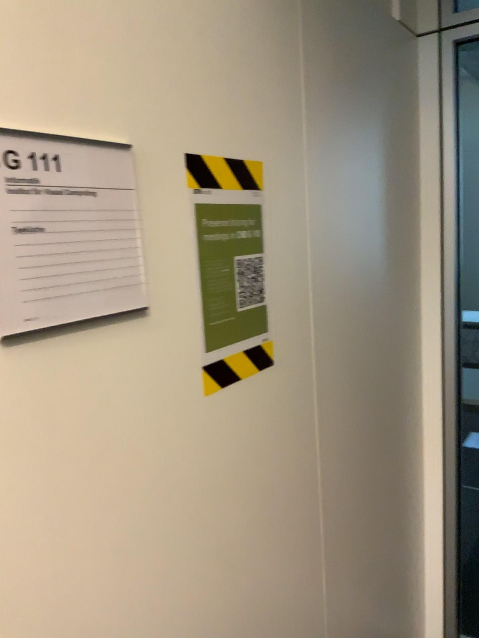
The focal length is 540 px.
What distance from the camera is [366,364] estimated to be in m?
1.41

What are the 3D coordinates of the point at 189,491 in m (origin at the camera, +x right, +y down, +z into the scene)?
(-0.07, 0.28, 0.82)

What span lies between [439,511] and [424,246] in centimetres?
89

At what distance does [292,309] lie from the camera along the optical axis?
1065 mm

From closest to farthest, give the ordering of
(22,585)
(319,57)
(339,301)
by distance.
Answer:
(22,585) < (319,57) < (339,301)

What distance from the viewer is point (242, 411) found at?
937 millimetres

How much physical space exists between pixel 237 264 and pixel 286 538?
57 centimetres

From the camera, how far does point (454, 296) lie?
1.73m

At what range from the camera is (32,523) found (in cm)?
60

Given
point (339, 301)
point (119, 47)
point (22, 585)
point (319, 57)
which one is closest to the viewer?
point (22, 585)

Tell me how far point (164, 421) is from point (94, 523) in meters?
0.17

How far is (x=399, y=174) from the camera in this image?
1564mm

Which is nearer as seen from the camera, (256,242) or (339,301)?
(256,242)

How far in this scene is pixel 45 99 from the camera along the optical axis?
23.4 inches

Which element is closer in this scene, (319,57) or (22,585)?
(22,585)

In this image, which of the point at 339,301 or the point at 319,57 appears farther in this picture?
the point at 339,301

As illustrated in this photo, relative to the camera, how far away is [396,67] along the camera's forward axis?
60.3 inches

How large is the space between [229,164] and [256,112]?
0.43ft

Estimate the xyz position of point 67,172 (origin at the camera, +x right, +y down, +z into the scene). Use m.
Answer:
(-0.20, -0.16, 0.61)

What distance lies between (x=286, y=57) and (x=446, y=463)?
4.60 feet

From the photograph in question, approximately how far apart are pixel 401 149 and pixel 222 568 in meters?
1.24

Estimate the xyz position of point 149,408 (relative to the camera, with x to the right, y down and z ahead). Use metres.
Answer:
(-0.12, 0.14, 0.75)

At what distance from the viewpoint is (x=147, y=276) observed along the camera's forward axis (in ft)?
2.41
